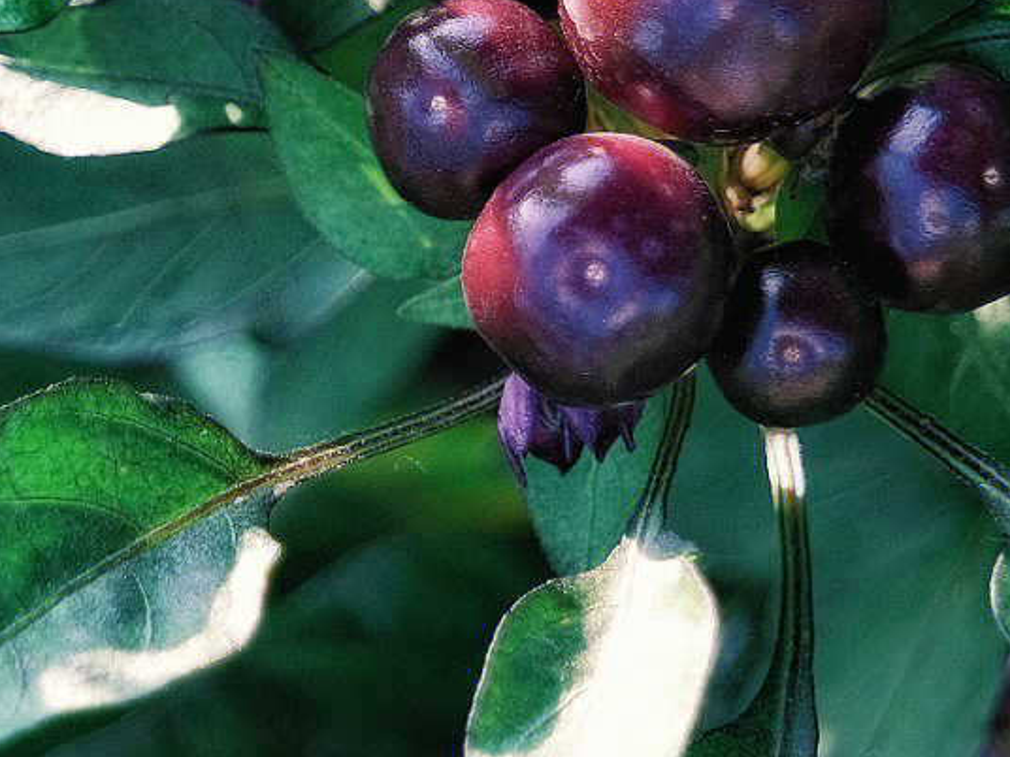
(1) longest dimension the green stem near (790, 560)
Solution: Roughly 1.2 cm
